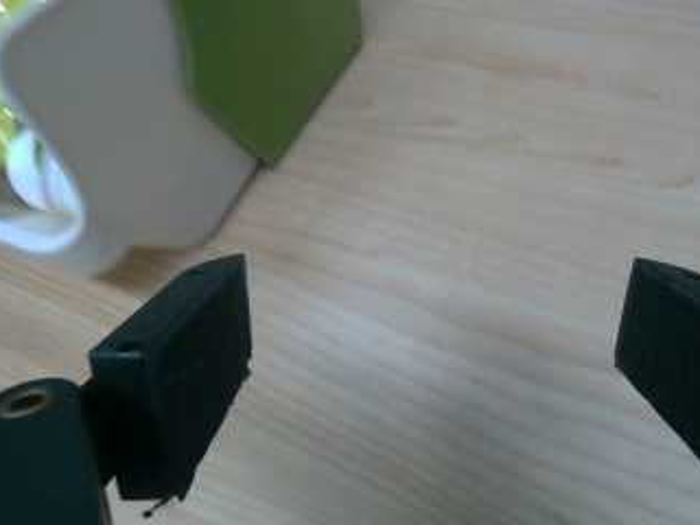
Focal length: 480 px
| viewer distance to pixel <486, 372> (centimetres) | 17.1 |
| the white box near <121, 141> distance from lens (centimetres) | 16.1 |
| measured depth of pixel <416, 261> (centimetres) | 20.3 |
| pixel <390, 84> depth from viewpoint (centimetres) | 27.6 |
